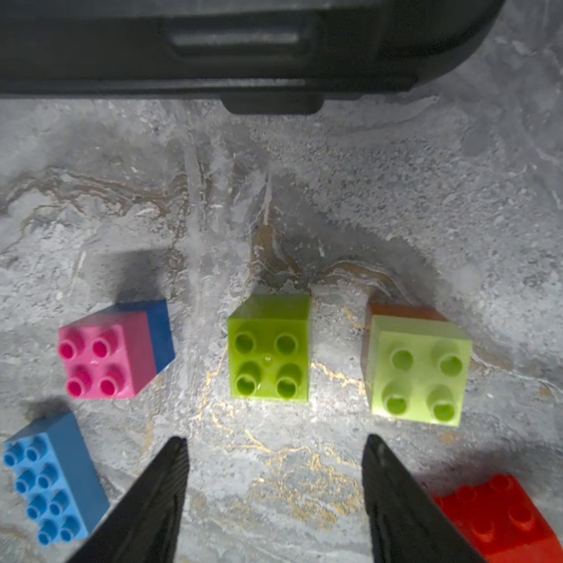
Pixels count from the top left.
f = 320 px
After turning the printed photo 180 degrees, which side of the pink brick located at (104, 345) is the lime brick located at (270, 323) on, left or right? left
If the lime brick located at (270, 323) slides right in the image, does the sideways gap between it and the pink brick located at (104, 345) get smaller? no
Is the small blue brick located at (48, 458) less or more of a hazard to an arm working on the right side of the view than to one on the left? less
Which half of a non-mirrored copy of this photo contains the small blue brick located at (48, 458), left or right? left
